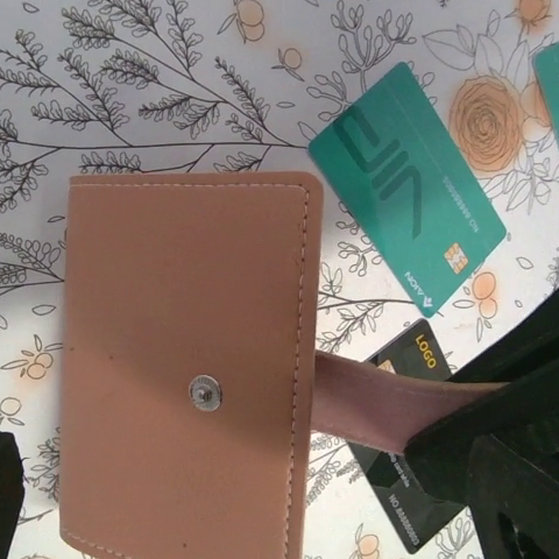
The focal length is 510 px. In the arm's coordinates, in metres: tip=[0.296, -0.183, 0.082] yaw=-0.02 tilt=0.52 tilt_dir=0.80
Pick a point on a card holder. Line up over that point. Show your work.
Card holder: pixel (192, 389)
Where the gripper would land: (207, 417)
Offset right in the picture ≈ -0.002 m
Offset up in the picture ≈ 0.006 m
Picture right, in the arm's axes = (cos(yaw), sin(yaw)) = (cos(-0.02), sin(-0.02)) = (1.000, -0.020)
Picture up, in the arm's axes = (-sin(yaw), cos(yaw)) = (0.020, 1.000)
Move = offset right · picture right + offset up · picture up = -0.002 · (1.000, -0.020) + 0.006 · (0.020, 1.000) = (-0.002, 0.006) m
New position = tip + move = (0.296, -0.183) + (-0.002, 0.006) = (0.294, -0.177) m
Distance to move = √((-0.002)² + 0.006²) = 0.006 m
Already lined up (within 0.02 m)? 0.006 < 0.02, so yes
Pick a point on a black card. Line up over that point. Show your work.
Black card: pixel (411, 355)
Where the gripper would land: (207, 417)
Offset right in the picture ≈ 0.098 m
Offset up in the picture ≈ -0.005 m (measured parallel to the ground, though from here the point appears above the landing spot)
Picture right, in the arm's axes = (cos(yaw), sin(yaw)) = (cos(-0.02), sin(-0.02)) = (1.000, -0.020)
Picture up, in the arm's axes = (-sin(yaw), cos(yaw)) = (0.020, 1.000)
Move = offset right · picture right + offset up · picture up = 0.098 · (1.000, -0.020) + (-0.005) · (0.020, 1.000) = (0.098, -0.007) m
New position = tip + move = (0.296, -0.183) + (0.098, -0.007) = (0.394, -0.190) m
Distance to move = √(0.098² + (-0.007)²) = 0.098 m
Already lined up (within 0.02 m)? 0.098 ≥ 0.02, so no
